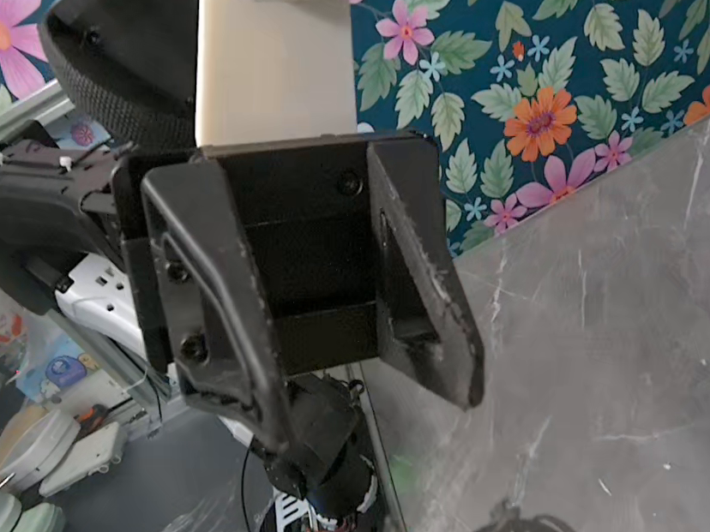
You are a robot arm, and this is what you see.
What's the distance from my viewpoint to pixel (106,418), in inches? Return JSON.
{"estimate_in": 34.2}
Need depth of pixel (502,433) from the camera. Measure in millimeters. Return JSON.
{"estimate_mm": 542}
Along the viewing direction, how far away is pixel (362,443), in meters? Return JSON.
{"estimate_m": 0.613}
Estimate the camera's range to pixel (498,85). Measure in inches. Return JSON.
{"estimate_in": 29.2}
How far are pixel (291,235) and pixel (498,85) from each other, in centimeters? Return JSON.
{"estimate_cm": 63.4}
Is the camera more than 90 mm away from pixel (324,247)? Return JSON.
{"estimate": true}
